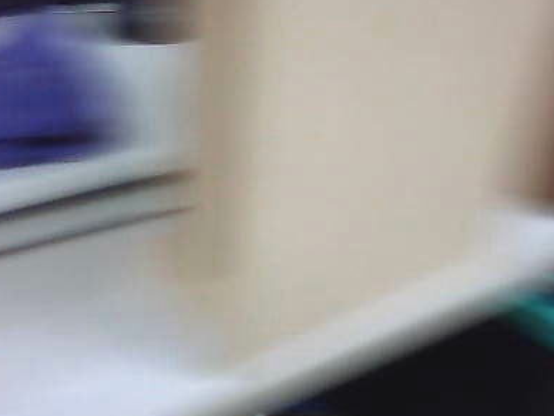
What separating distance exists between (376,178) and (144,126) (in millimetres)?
187

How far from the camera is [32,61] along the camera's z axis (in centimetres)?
44.1

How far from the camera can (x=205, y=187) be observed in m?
0.327

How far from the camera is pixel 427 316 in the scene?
1.278 ft

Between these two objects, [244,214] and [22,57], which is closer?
[244,214]

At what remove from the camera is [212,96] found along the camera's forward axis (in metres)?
0.304

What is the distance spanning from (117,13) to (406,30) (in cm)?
36.9

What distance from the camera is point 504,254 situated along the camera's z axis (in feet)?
1.420

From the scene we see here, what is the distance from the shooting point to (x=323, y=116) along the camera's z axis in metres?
0.279

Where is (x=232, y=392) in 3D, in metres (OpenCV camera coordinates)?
(-0.022, 0.092, 0.325)

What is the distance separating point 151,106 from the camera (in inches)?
18.37

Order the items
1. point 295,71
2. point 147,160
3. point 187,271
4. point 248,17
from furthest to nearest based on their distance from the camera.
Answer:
1. point 147,160
2. point 187,271
3. point 295,71
4. point 248,17

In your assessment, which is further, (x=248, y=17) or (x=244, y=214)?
(x=244, y=214)

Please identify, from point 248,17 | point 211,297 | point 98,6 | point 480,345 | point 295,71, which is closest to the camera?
point 248,17

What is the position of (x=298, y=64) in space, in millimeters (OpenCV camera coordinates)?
(9, -57, 258)

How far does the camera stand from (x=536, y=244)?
44.4 cm

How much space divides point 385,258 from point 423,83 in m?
0.101

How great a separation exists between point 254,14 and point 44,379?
20.5 centimetres

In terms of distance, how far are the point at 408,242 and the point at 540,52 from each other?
0.409ft

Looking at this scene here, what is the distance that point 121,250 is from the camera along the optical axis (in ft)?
1.360

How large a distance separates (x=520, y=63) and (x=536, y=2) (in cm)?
3.2

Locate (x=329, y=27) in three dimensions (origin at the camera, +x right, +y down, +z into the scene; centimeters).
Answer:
(2.1, -7.2, 25.7)

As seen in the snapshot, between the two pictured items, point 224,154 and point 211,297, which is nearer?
point 224,154
